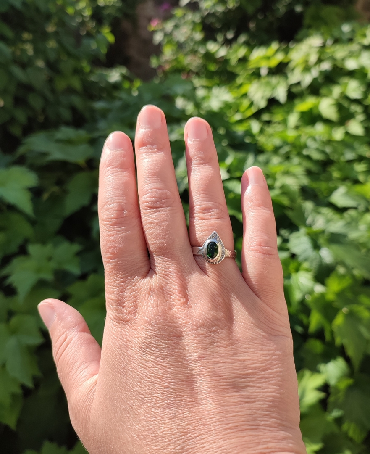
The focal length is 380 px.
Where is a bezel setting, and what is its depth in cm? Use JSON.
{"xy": [220, 249], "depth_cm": 17.2}
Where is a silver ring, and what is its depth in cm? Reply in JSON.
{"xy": [213, 249], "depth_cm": 17.2}
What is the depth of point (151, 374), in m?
0.155
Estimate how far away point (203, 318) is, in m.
0.162
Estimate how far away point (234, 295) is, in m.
0.169
